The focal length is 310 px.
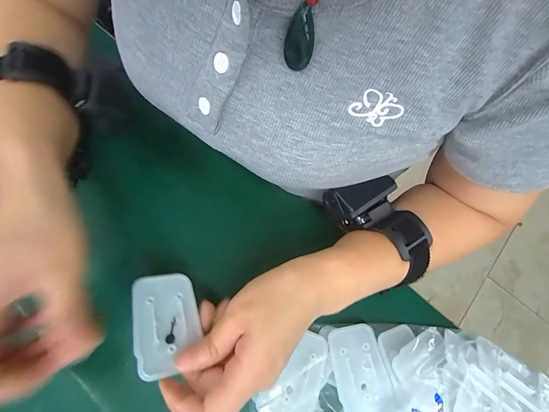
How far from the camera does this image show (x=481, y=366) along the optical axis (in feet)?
0.856

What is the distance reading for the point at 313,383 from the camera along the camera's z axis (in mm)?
246

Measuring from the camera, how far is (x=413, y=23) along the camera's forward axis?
0.143 metres

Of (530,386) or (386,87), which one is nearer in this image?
(386,87)

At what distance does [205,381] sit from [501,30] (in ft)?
0.842

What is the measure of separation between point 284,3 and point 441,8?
0.074 metres

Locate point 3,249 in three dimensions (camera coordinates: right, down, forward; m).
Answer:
(-0.145, 0.023, 0.167)

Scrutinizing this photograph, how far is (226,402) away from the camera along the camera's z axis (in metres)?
0.182

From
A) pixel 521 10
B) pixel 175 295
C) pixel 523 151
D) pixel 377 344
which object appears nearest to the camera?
pixel 521 10

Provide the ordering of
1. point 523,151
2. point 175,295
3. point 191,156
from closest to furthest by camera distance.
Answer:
point 523,151
point 175,295
point 191,156

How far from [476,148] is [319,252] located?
126 millimetres

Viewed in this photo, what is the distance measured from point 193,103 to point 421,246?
0.203 meters

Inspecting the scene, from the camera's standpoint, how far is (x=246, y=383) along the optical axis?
7.35 inches

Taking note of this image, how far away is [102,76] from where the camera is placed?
268 mm

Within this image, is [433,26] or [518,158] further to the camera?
[518,158]

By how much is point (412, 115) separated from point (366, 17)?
0.062m

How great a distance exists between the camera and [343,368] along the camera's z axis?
0.255 metres

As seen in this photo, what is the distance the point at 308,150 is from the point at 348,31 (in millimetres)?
72

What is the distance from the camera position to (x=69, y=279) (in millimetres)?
178

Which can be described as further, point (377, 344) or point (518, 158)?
point (377, 344)

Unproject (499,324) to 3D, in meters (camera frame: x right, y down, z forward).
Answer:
(0.728, 0.382, 1.009)

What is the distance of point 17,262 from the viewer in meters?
0.168

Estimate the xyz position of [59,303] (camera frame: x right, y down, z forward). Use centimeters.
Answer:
(-11.9, 5.4, 17.2)
